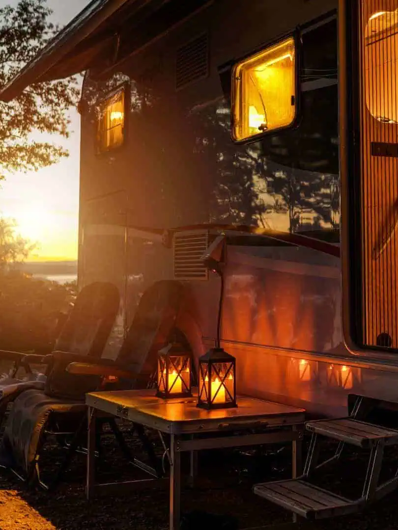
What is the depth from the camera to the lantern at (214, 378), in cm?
393.8
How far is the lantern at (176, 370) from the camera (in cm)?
429.3
